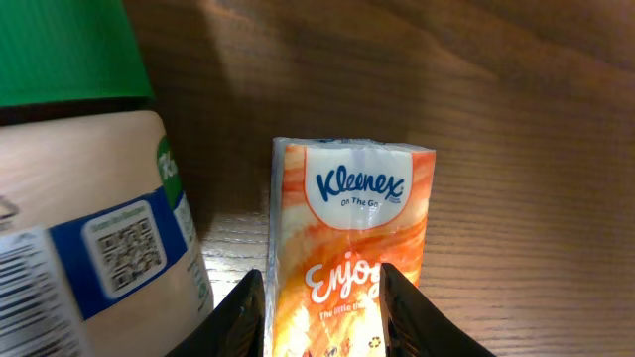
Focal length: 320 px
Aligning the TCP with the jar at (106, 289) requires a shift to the left.
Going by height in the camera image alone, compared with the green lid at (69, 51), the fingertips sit lower.
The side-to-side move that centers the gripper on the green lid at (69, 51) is 1.7 in left.
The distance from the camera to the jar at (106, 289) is 2.2 in.
